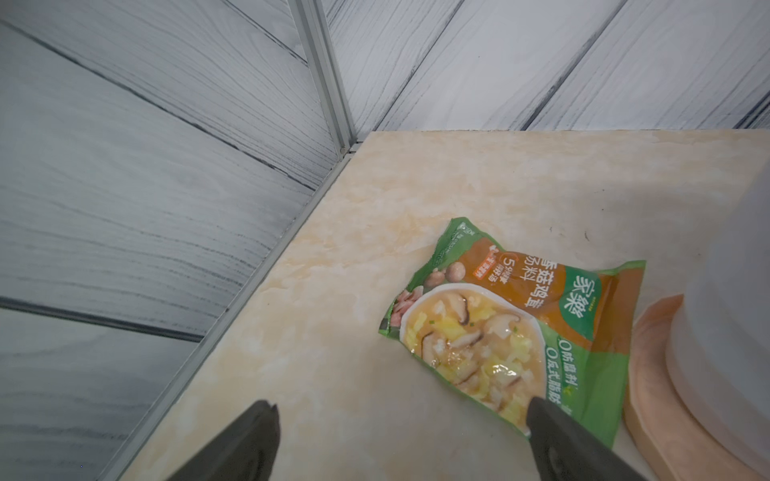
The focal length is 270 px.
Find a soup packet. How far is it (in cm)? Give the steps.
Position in the image: (514, 323)
Endpoints: (491, 409), (528, 255)
Span in pixels = √((528 − 491)² + (409 − 255)²) = 158 px
Physical span ≈ 11.0 cm
Depth = focal length × physical span / span in pixels = 270 × 11.0 / 158 = 18.8 cm
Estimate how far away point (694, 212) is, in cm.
23.2
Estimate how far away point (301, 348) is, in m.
0.208
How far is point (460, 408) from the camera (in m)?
0.165
